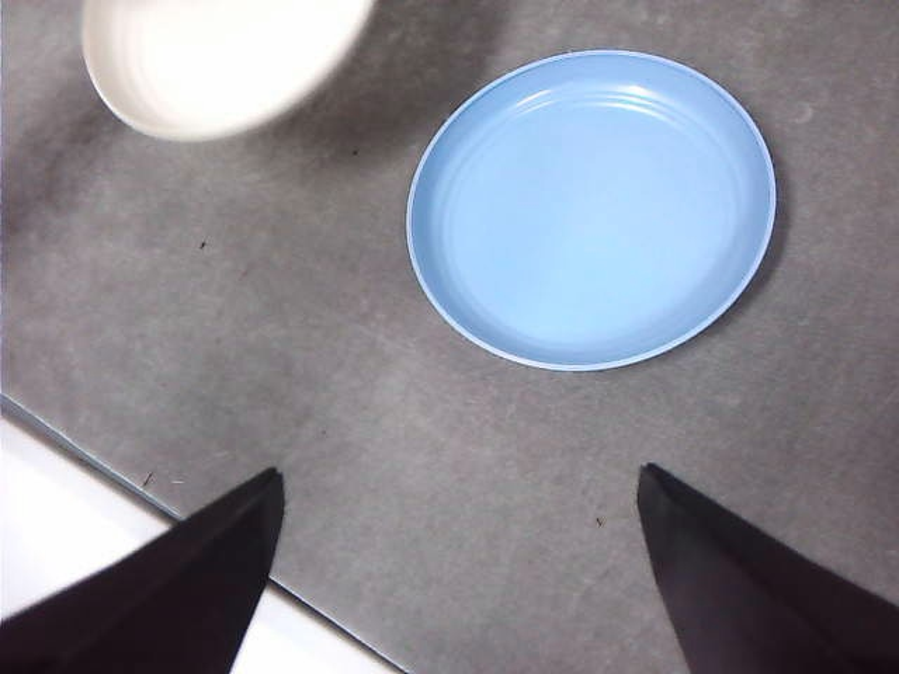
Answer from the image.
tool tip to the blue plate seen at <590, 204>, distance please about 28.0 cm
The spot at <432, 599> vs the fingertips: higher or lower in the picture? lower
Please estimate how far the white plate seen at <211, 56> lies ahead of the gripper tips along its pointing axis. about 37.8 cm
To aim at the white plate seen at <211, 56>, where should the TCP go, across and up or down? left 17.3 cm, up 9.2 cm
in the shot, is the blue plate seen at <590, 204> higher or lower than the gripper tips higher
